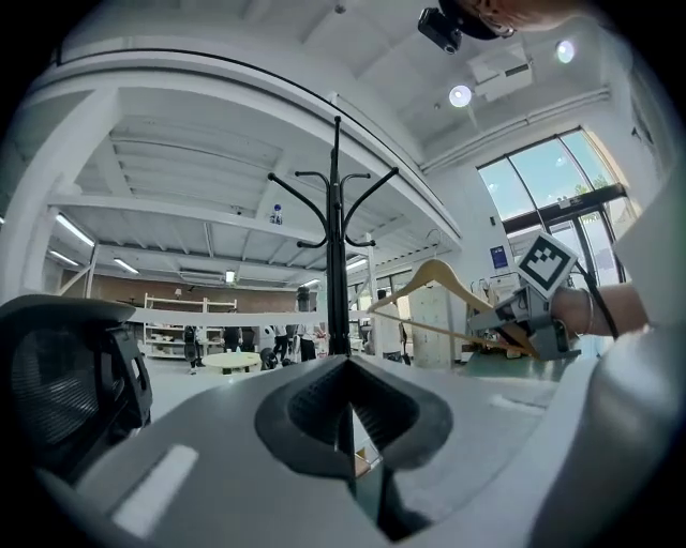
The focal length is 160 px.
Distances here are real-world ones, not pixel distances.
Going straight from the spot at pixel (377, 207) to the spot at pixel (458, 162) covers 11 feet.
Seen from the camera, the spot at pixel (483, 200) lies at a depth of 9 feet.
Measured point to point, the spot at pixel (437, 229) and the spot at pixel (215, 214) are 9 feet apart.
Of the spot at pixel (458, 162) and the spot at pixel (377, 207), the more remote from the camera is the spot at pixel (458, 162).
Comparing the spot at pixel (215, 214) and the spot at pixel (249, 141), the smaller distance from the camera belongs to the spot at pixel (215, 214).
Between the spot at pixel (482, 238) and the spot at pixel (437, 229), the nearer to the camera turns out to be the spot at pixel (437, 229).
